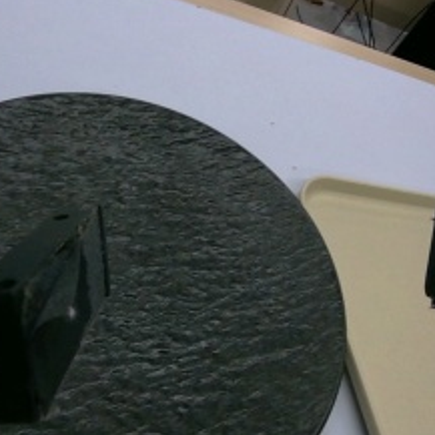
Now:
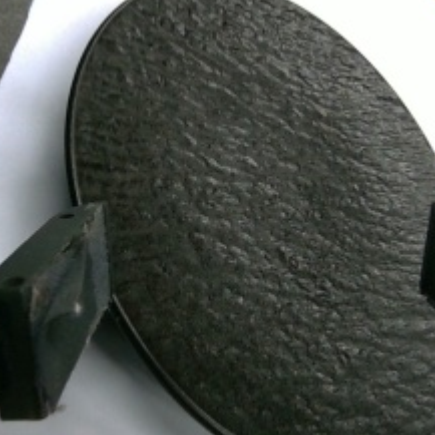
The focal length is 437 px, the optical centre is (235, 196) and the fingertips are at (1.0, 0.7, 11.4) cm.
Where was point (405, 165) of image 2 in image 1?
[256, 203]
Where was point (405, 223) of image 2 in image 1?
[262, 258]
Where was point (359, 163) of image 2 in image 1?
[205, 215]
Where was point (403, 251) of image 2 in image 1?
[261, 286]
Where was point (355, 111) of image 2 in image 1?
[195, 168]
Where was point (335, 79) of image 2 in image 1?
[168, 146]
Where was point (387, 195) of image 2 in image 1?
[240, 237]
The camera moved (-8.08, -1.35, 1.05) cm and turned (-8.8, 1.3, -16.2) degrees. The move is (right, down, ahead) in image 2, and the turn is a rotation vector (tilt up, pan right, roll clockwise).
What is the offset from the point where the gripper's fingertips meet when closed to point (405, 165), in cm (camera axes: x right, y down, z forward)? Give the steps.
Same point in image 1: (256, 203)
Lens distortion: small
Without the rotation = (256, 203) rotated by (8.8, -1.3, 16.2) degrees = (253, 141)
Disparity in x = 253 - 405 = -152 px
Pixels from centre = 253 - 235 = 18 px
Depth = (focal length * move right - pixels from centre * move ahead) / disparity = (437 * (-8.08) - 18 * 1.05) / (-152) = (-3530.96 - 18.9) / (-152) = -3549.86 / (-152) = 23.4 cm
Right of the camera = (x - centre x) * depth / focal length = (405 - 235) * 23.4 / 437 = 9.1 cm
Down from the camera = (y - centre y) * depth / focal length = (165 - 196) * 23.4 / 437 = -1.7 cm
Offset = (right, down, depth) - fingertips = (9.1, -1.7, 23.4) - (1.0, 0.7, 11.4) = (8.1, -2.4, 12.0) cm
Would the fingertips close on that exact spot? no
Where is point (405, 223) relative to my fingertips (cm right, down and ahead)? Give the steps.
Same point in image 1: (262, 258)
Lens distortion: small
Without the rotation = (262, 258) rotated by (8.8, -1.3, 16.2) degrees = (243, 195)
Disparity in x = 243 - 405 = -162 px
Pixels from centre = 243 - 235 = 8 px
Depth = (focal length * move right - pixels from centre * move ahead) / disparity = (437 * (-8.08) - 8 * 1.05) / (-162) = (-3530.96 - 8.4) / (-162) = -3539.36 / (-162) = 21.8 cm
Right of the camera = (x - centre x) * depth / focal length = (405 - 235) * 21.8 / 437 = 8.5 cm
Down from the camera = (y - centre y) * depth / focal length = (223 - 196) * 21.8 / 437 = 1.3 cm
Offset = (right, down, depth) - fingertips = (8.5, 1.3, 21.8) - (1.0, 0.7, 11.4) = (7.5, 0.6, 10.4) cm
Would the fingertips close on that exact spot? no
